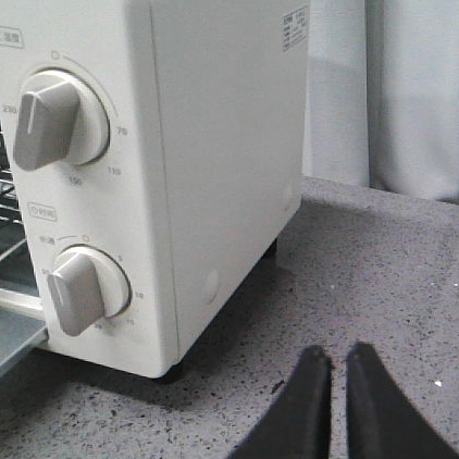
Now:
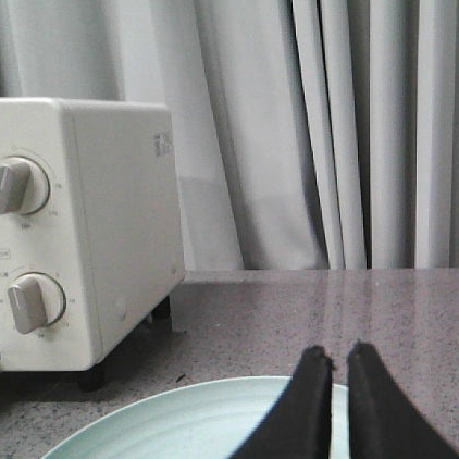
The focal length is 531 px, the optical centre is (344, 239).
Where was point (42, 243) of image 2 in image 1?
[99, 210]
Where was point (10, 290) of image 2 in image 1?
[50, 279]
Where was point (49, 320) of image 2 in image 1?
[108, 312]
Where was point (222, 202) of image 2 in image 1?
[356, 96]
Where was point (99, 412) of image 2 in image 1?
[167, 433]
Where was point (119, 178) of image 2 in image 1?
[224, 100]
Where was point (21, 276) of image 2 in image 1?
[70, 249]
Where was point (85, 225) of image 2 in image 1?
[163, 190]
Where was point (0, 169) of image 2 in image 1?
[25, 99]
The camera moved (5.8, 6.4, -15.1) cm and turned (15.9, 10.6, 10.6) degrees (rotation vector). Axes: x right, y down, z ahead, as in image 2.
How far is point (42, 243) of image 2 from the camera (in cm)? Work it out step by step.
In image 1: (99, 210)
Lens distortion: small
Corrected for the turn = (99, 210) rotated by (-15.9, -10.6, -10.6) degrees = (-32, 428)
Disparity in y = 428 - 243 = 185 px
Pixels from centre = 428 - 239 = 189 px
Depth = (focal length * move down - pixels from centre * move ahead) / disparity = (531 * 6.4 - 189 * (-15.1)) / 185 = (3398.4 - (-2853.9)) / 185 = 6252.3 / 185 = 33.8 cm
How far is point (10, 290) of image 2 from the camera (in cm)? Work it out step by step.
In image 1: (50, 279)
Lens distortion: small
Corrected for the turn = (50, 279) rotated by (-15.9, -10.6, -10.6) degrees = (-97, 530)
Disparity in y = 530 - 290 = 240 px
Pixels from centre = 530 - 239 = 291 px
Depth = (focal length * move down - pixels from centre * move ahead) / disparity = (531 * 6.4 - 291 * (-15.1)) / 240 = (3398.4 - (-4394.1)) / 240 = 7792.5 / 240 = 32.5 cm
